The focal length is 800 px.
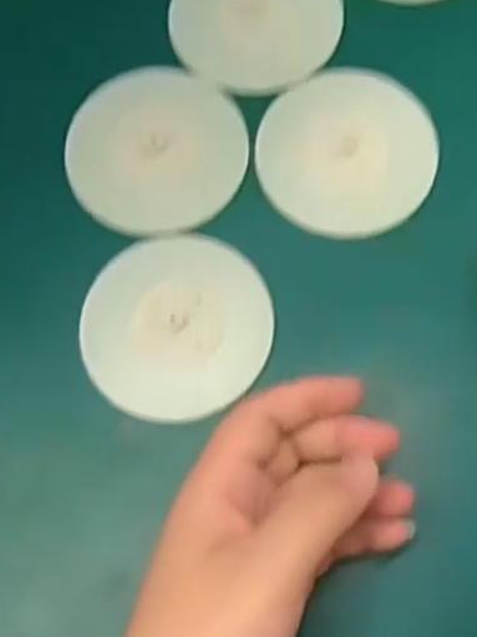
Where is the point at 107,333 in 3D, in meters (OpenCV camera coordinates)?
(-0.058, 0.007, 0.361)

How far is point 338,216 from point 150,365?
0.370 ft

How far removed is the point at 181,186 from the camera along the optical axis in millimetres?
387

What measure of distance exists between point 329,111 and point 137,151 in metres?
0.095

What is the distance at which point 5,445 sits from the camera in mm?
368

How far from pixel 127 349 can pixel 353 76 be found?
6.99 inches

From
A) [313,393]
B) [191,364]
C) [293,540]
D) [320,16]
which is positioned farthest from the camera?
[320,16]

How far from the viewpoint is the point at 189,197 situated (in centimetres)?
38.5

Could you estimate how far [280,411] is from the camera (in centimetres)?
30.6

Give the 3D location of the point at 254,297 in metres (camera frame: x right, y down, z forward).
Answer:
(0.008, -0.009, 0.367)

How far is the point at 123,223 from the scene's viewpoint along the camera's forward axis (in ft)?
1.249

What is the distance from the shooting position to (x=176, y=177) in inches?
15.29

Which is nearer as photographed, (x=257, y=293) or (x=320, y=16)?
(x=257, y=293)

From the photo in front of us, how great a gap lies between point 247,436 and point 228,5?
23.4cm

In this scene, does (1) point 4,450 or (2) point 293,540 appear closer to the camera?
(2) point 293,540

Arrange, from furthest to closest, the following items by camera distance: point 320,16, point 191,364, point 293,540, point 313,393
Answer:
point 320,16, point 191,364, point 313,393, point 293,540

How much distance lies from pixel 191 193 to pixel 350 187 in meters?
0.076

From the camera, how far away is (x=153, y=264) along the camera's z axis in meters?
0.366

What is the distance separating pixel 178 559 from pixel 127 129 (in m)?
0.214

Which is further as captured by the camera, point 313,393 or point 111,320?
point 111,320

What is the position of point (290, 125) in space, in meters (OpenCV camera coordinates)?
(0.026, -0.093, 0.396)

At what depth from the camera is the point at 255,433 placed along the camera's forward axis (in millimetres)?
300

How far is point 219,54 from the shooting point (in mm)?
408
